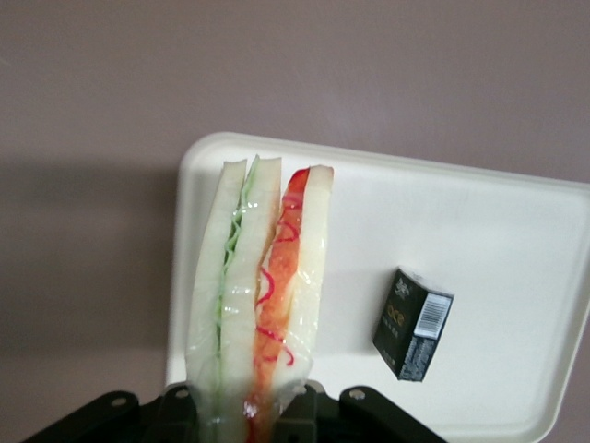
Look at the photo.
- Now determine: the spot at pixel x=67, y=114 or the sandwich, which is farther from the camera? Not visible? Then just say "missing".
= spot at pixel x=67, y=114
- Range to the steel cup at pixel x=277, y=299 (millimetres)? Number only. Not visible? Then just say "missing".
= missing
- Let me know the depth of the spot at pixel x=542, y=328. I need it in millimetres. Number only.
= 357
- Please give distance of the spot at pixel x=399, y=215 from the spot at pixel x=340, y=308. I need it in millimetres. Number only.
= 96
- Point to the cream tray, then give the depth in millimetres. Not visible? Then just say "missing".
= x=479, y=232, 324 millimeters
